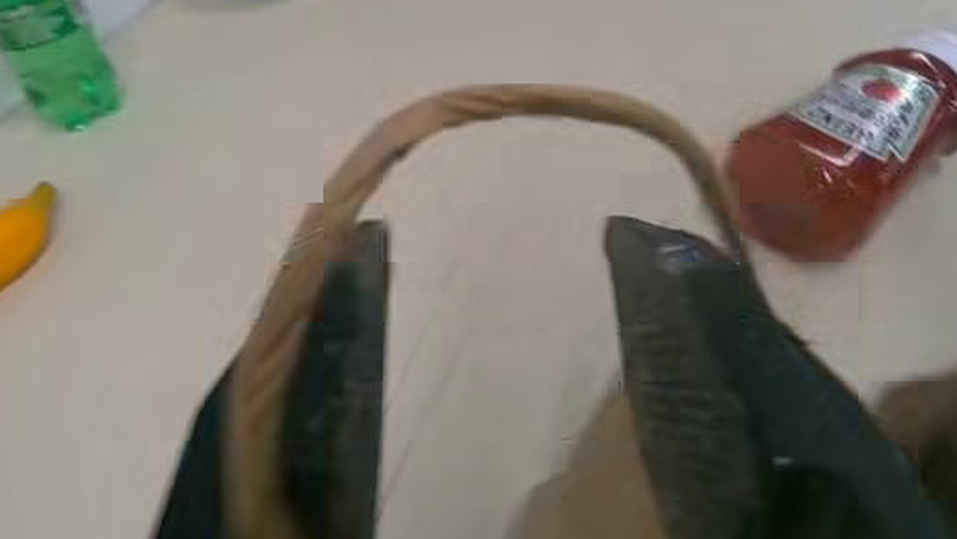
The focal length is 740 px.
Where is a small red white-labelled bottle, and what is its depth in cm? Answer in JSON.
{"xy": [820, 171], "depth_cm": 30.8}
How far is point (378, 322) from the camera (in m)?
0.082
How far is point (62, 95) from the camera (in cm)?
49.9
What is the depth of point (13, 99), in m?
0.543
